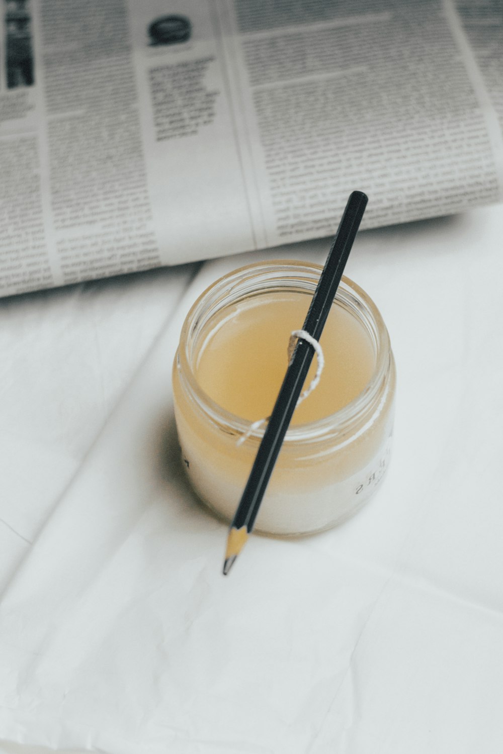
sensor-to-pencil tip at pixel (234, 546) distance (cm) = 35.9
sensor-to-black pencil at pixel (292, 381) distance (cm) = 38.7
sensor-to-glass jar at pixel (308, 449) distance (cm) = 40.4
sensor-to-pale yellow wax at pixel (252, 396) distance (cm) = 43.6
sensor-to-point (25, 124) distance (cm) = 57.2
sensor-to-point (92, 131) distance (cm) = 56.8
